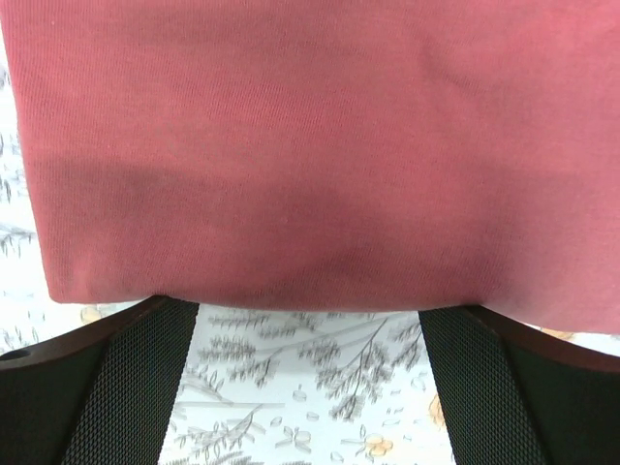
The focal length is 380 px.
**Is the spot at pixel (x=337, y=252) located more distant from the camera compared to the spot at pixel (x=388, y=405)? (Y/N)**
N.

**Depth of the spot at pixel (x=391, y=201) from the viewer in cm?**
Approximately 11.3 centimeters.

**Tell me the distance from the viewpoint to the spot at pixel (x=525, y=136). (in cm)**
Approximately 11.6 centimeters.

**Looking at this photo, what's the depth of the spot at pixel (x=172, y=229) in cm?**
Approximately 11.4 centimeters.

